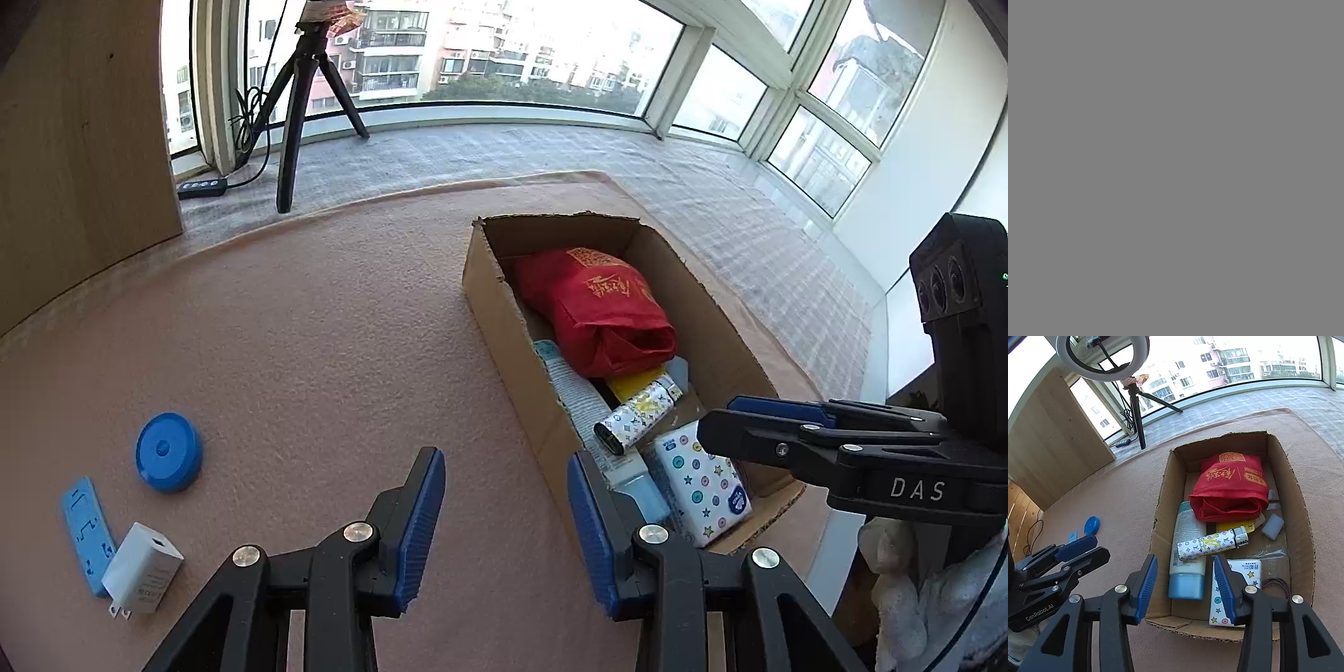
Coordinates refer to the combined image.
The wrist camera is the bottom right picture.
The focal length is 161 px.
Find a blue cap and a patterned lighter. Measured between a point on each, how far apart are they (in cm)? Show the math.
Blue cap: pixel (1092, 526), depth ≈ 32.8 cm
Patterned lighter: pixel (1212, 543), depth ≈ 17.7 cm
Gap in the image plane ≈ 24.6 cm
Depth gap = 32.8 - 17.7 = 15.1 cm
Distance = √(gap in the image plane² + depth gap²) = √(24.6² + 15.1²) = 28.9 cm
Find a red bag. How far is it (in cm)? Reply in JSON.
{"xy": [1230, 490], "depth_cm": 18.5}
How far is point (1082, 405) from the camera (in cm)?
38.8
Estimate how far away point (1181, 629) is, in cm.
13.4
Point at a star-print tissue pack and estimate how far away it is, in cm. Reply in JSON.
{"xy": [1251, 569], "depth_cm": 15.2}
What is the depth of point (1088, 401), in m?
0.383
